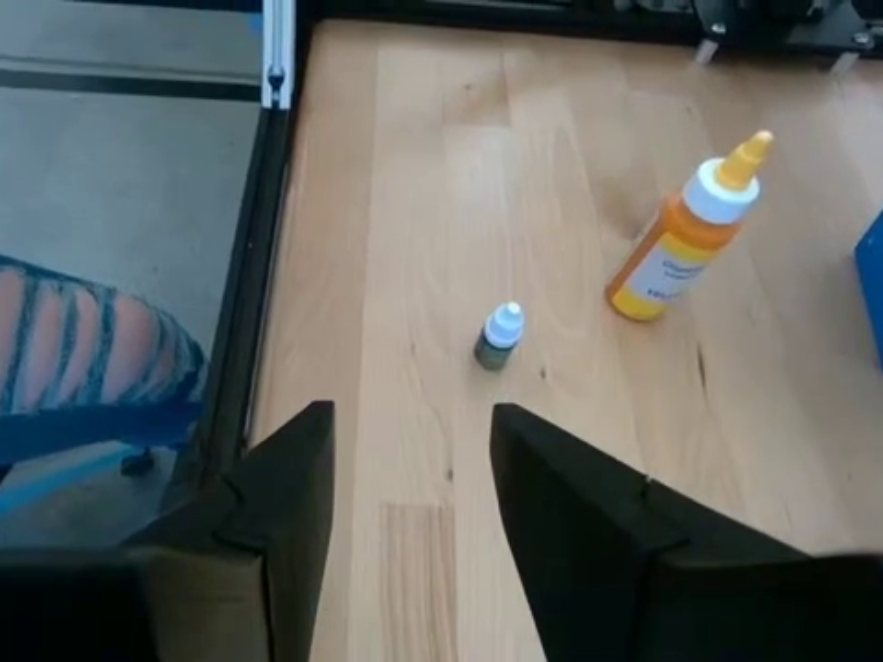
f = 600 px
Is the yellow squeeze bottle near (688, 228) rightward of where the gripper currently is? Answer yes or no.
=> Yes.
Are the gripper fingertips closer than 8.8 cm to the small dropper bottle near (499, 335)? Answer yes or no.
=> No.
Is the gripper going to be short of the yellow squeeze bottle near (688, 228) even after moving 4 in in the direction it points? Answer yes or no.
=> Yes.
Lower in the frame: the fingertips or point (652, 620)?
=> Point (652, 620).
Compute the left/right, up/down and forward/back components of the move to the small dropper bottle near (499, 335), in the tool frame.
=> Right: 5.4 cm, down: 4.9 cm, forward: 17.4 cm.
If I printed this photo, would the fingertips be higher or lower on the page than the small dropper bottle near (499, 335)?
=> Lower.
